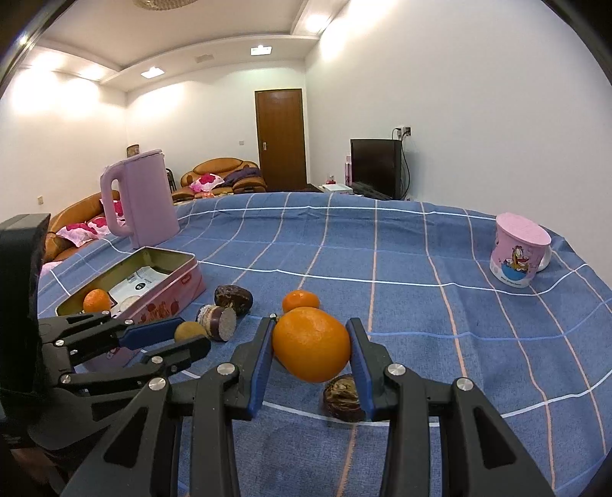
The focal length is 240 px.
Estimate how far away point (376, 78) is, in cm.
150.6
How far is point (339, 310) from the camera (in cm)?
24.6
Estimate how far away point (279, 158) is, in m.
4.09
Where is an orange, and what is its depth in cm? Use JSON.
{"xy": [310, 344], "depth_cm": 9.8}
